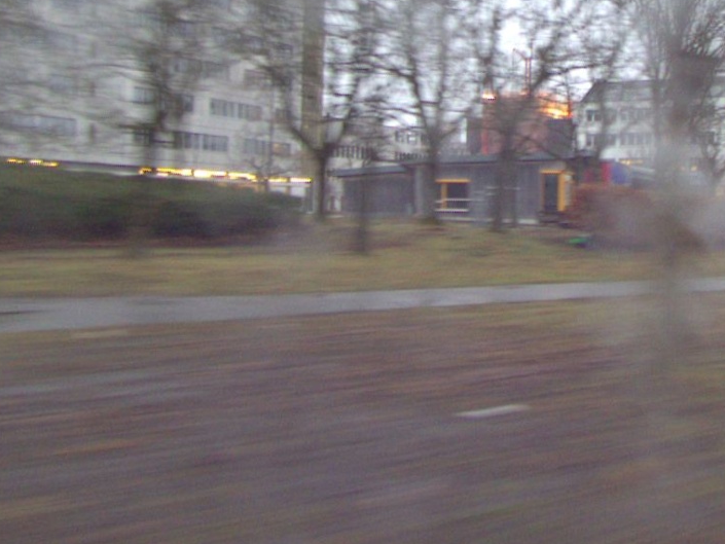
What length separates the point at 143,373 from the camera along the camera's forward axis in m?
7.78

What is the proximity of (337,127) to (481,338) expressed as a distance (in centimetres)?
2621

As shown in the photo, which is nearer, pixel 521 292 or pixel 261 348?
pixel 261 348

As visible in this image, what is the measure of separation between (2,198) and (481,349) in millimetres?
18372

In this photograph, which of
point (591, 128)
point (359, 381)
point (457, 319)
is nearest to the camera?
point (359, 381)

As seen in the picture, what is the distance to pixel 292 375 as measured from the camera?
7773 mm

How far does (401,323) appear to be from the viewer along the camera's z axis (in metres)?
10.7

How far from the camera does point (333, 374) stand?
7864 mm

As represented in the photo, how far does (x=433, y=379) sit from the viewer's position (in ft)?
25.0

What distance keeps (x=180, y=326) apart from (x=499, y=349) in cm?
317

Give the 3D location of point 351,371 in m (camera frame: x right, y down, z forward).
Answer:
(-0.07, 0.74, 7.97)

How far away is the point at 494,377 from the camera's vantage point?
7.81 metres

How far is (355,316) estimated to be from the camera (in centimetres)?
1119

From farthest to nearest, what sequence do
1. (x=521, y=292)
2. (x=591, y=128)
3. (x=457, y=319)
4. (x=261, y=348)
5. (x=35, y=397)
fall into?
(x=591, y=128) → (x=521, y=292) → (x=457, y=319) → (x=261, y=348) → (x=35, y=397)

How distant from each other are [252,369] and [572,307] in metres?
5.67

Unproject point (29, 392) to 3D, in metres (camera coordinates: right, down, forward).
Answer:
(-2.16, 0.75, 7.06)

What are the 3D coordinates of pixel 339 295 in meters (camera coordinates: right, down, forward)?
(-0.25, 0.30, 13.40)

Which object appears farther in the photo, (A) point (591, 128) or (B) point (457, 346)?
(A) point (591, 128)

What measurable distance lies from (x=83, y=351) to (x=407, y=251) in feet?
61.3

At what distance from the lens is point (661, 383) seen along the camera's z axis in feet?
25.0

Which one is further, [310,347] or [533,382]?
[310,347]

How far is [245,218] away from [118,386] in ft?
78.1

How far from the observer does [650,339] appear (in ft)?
26.3
